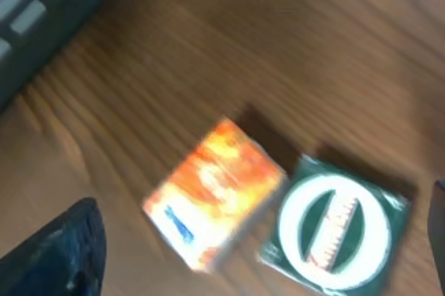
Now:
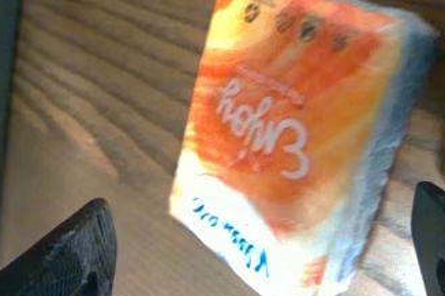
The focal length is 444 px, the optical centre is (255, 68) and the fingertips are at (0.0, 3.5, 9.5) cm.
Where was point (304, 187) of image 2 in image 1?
[228, 217]
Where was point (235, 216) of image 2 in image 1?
[188, 218]
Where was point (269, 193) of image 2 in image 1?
[213, 214]
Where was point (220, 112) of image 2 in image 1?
[199, 174]
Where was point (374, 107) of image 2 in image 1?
[261, 198]
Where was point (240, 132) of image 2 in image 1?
[206, 186]
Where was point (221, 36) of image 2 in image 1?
[213, 144]
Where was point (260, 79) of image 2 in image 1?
[224, 169]
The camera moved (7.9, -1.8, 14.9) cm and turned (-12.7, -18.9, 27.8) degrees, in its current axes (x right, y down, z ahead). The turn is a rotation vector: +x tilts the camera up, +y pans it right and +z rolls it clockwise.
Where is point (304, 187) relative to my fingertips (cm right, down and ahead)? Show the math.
Match in image 1: (228, 217)
Lens distortion: small
With the camera's turn undone = (228, 217) rotated by (12.7, 18.9, -27.8) degrees = (421, 81)
Parallax in x = 421 - 304 = 117 px
Pixels from centre = 421 - 255 = 166 px
Depth = (focal length · move right - pixels from centre · move ahead) / parallax = (444 · 7.9 - 166 · 14.9) / 117 = (3507.6 - 2473.4) / 117 = 1034.2 / 117 = 8.8 cm
Right of the camera = (x - centre x) · depth / focal length = (304 - 255) · 8.8 / 444 = 1.0 cm
Down from the camera = (y - centre y) · depth / focal length = (187 - 68) · 8.8 / 444 = 2.4 cm
Offset = (right, down, depth) - fingertips = (1.0, 2.4, 8.8) - (0.0, 3.5, 9.5) = (1.0, -1.1, -0.7) cm
If I closed now, would that point be between the fingertips? maybe
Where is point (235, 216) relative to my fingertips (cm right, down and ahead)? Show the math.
Match in image 1: (188, 218)
Lens distortion: small
With the camera's turn undone = (188, 218) rotated by (12.7, 18.9, -27.8) degrees = (384, 98)
Parallax in x = 384 - 235 = 149 px
Pixels from centre = 384 - 255 = 129 px
Depth = (focal length · move right - pixels from centre · move ahead) / parallax = (444 · 7.9 - 129 · 14.9) / 149 = (3507.6 - 1922.1) / 149 = 1585.5 / 149 = 10.6 cm
Right of the camera = (x - centre x) · depth / focal length = (235 - 255) · 10.6 / 444 = -0.5 cm
Down from the camera = (y - centre y) · depth / focal length = (216 - 68) · 10.6 / 444 = 3.5 cm
Offset = (right, down, depth) - fingertips = (-0.5, 3.5, 10.6) - (0.0, 3.5, 9.5) = (-0.5, 0.0, 1.1) cm
If I closed now, would that point be between the fingertips? maybe
